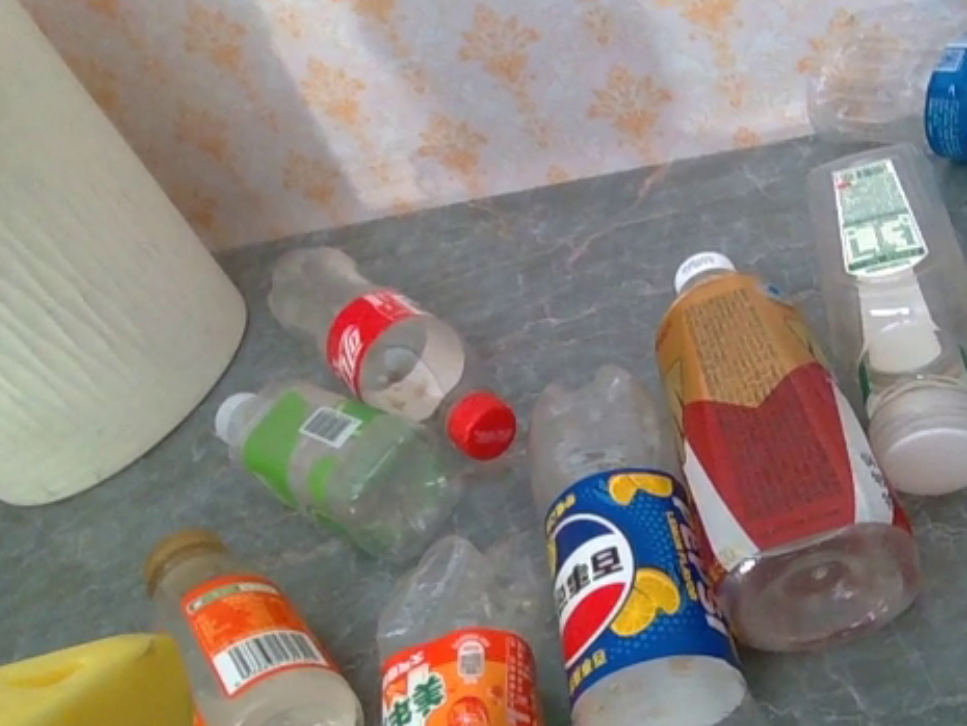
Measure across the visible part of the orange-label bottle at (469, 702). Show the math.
Actual size: about 5.2 cm
Endpoints: (383, 702), (537, 702)
Apparent size = 537 - 383 = 154 px
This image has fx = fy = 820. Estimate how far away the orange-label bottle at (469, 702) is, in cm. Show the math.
Depth = focal length * actual size / apparent size = 820 * 5.2 / 154 = 27.7 cm
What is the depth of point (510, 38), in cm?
52.9
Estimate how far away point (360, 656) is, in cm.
35.8
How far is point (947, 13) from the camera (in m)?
0.452
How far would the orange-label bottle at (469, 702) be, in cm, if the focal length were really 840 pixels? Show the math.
Depth = focal length * actual size / apparent size = 840 * 5.2 / 154 = 28.4 cm
